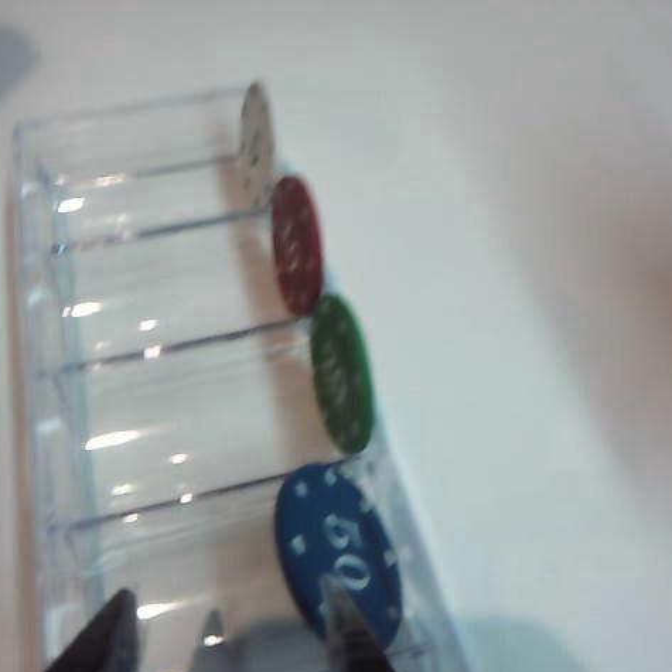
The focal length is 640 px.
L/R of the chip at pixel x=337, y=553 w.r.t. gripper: Right.
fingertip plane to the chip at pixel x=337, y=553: 1.9cm.
